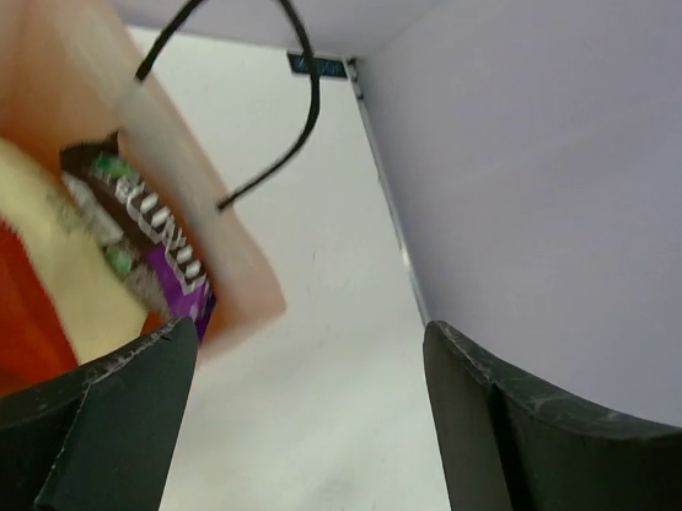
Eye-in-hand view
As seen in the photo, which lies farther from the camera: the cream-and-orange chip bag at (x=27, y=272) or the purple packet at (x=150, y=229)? purple packet
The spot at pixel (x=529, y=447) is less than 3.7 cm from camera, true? no
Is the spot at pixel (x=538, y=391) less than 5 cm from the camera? no
